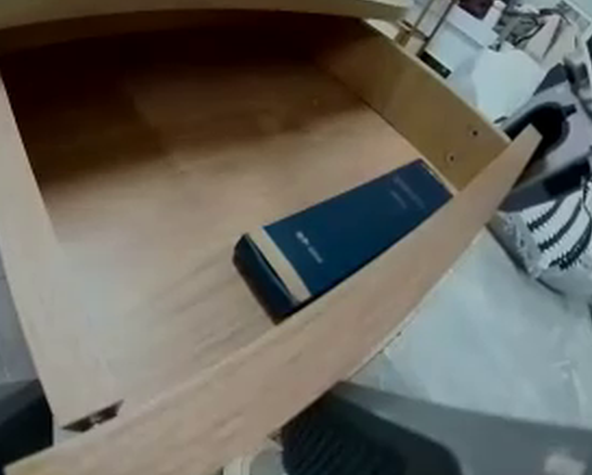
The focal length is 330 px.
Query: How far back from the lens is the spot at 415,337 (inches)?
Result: 26.7in.
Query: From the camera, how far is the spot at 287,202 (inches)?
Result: 8.1in.
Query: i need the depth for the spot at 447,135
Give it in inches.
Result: 11.7in.
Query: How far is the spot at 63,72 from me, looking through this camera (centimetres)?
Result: 17.7cm.
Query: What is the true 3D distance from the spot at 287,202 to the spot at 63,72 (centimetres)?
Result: 18.7cm.
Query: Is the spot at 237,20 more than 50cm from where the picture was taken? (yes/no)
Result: No.
